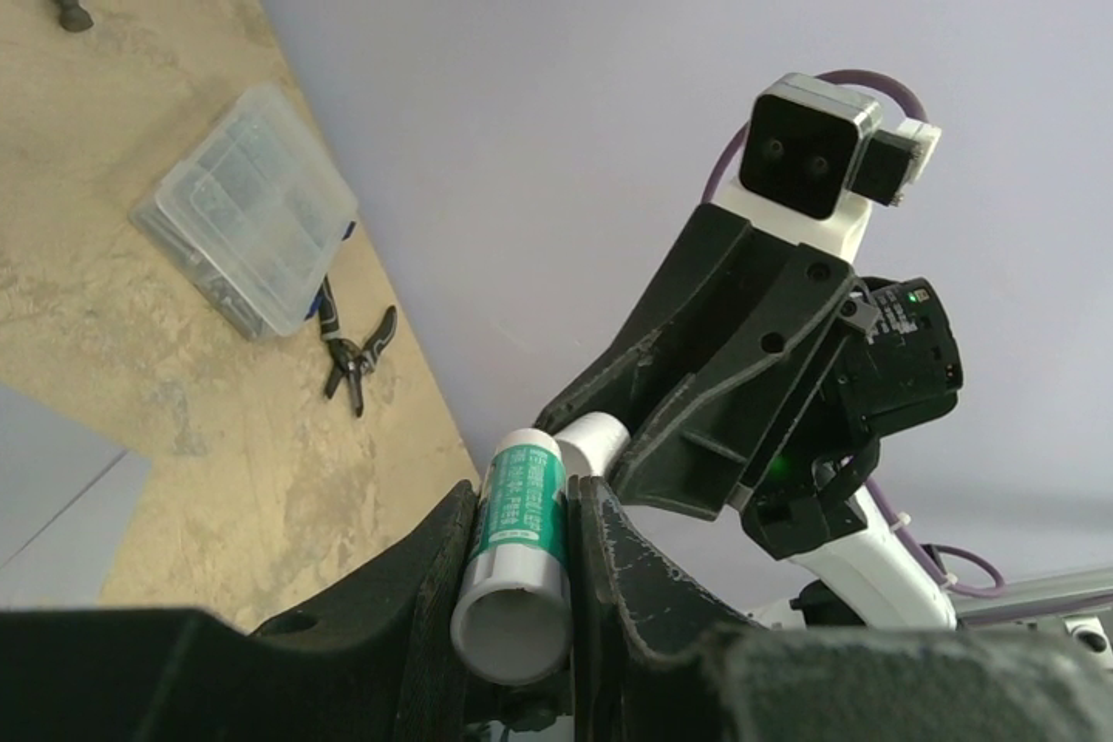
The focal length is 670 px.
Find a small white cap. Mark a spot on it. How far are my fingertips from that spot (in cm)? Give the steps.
Where the fingertips would meet: pixel (534, 486), depth ≈ 14.8 cm
Small white cap: pixel (594, 439), depth ≈ 17.8 cm
Forward = object depth - fingertip depth = 17.8 - 14.8 = 3.0 cm
Right of the fingertips ≈ 1.4 cm
Down from the fingertips ≈ -0.7 cm
Straight-line distance = sqrt(forward^2 + right^2 + down^2) = sqrt(3.0^2 + 1.4^2 + (-0.7)^2) = 3.4 cm
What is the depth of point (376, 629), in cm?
7.0
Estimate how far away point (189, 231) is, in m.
0.453
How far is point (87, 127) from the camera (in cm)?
44.1
